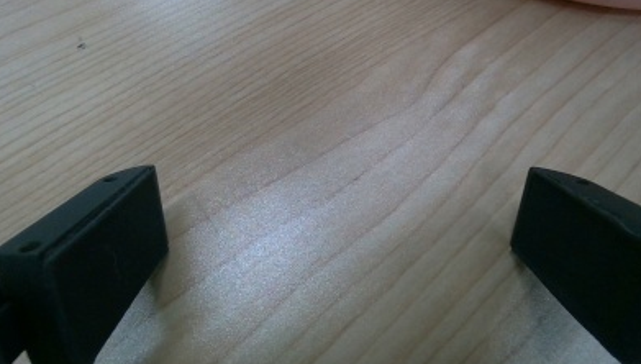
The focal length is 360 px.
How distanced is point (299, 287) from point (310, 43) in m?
0.085

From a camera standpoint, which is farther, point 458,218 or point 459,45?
point 459,45

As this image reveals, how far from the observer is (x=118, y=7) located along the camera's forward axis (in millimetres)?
132

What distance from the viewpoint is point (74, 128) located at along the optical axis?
4.35 inches

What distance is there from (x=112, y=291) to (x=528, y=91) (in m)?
0.134

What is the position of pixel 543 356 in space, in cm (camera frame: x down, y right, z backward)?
(4.4, 5.6, -8.8)

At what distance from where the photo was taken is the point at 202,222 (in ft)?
0.328

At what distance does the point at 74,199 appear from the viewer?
67 mm

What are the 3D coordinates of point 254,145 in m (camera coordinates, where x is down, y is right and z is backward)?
(-0.011, -0.020, -0.110)

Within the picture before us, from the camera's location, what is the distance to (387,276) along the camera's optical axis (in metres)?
0.096

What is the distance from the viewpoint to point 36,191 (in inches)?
4.01

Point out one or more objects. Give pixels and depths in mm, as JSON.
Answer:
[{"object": "tabletop", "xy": [313, 235], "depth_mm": 99}]

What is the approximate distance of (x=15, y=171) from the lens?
0.104 meters

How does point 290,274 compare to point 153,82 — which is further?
point 153,82

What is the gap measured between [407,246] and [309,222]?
0.028 meters

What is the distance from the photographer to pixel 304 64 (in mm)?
124

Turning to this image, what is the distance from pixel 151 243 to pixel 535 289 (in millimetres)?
98
